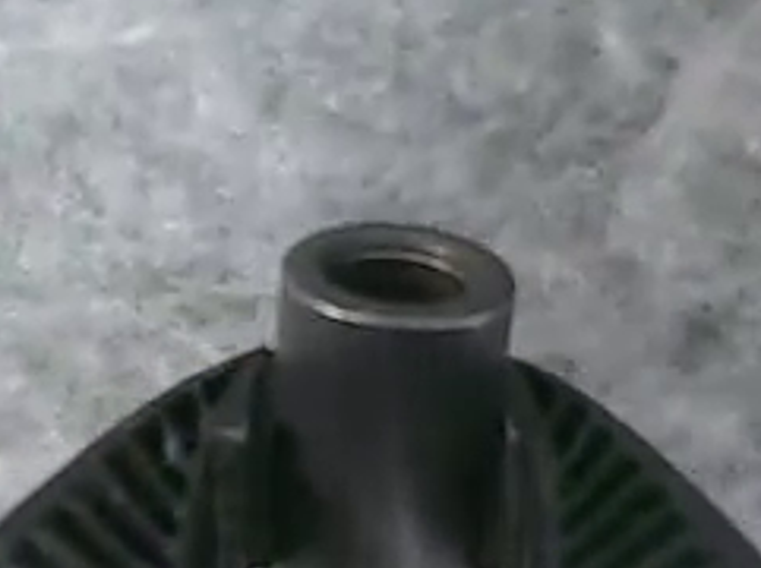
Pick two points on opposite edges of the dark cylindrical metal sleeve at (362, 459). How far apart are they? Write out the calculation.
True size ≈ 1.8 cm
Opposite edges: (281, 452), (498, 471)
Size in pixels = sqrt((498 - 281)^2 + (471 - 452)^2) = 218 px
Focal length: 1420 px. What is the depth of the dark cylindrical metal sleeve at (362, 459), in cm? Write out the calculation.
Depth = focal length * true size / size in pixels = 1420 * 1.8 / 218 = 11.7 cm
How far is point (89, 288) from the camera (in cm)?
13.8
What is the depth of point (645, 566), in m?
0.10
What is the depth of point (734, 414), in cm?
14.2
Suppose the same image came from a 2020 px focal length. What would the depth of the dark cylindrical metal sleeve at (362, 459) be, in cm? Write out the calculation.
Depth = focal length * true size / size in pixels = 2020 * 1.8 / 218 = 16.7 cm
